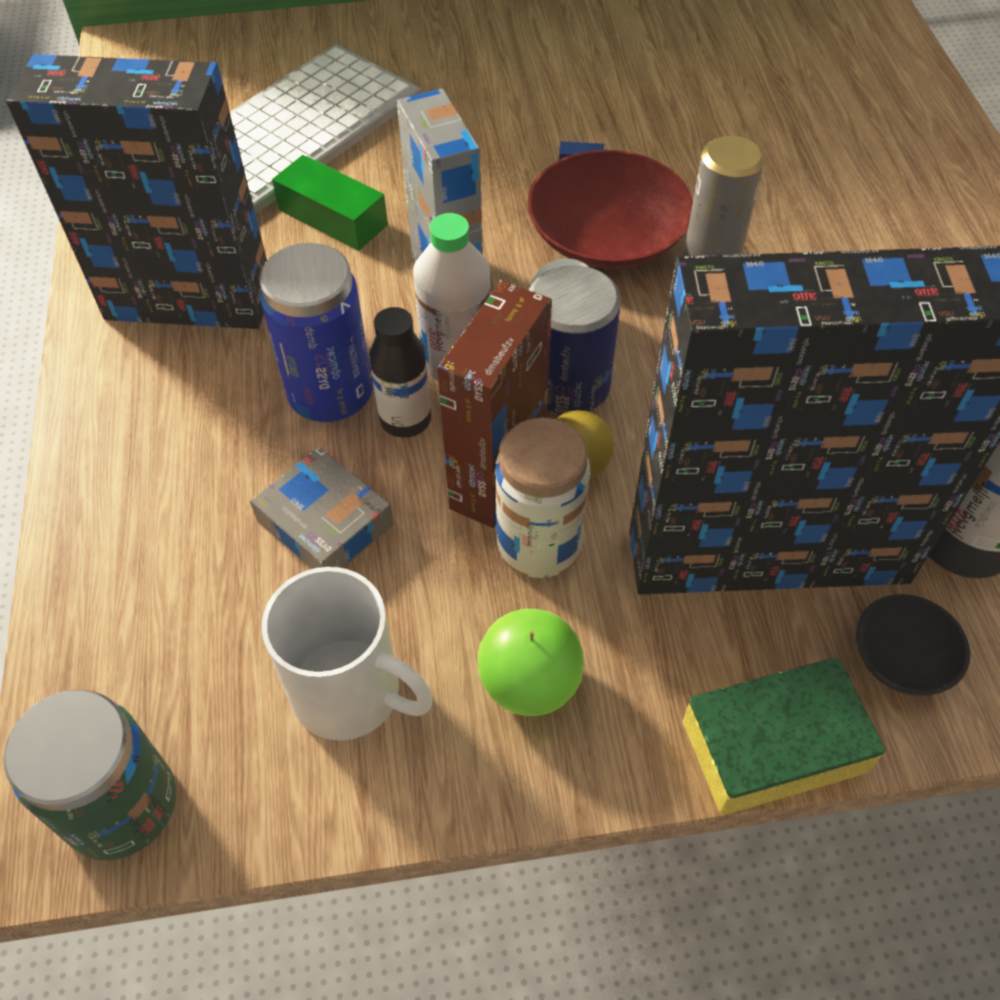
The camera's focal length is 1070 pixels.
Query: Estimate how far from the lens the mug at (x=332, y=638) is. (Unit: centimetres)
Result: 78.3 cm
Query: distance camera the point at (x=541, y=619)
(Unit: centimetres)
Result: 73.0 cm
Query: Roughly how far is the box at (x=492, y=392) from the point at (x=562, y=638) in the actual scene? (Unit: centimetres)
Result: 17.3 cm
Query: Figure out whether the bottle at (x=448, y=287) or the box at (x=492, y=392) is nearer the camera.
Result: the box
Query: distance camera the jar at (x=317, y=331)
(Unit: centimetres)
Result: 81.4 cm
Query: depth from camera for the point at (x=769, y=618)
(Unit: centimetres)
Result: 80.2 cm
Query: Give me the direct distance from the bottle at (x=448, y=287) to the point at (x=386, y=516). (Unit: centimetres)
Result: 18.7 cm
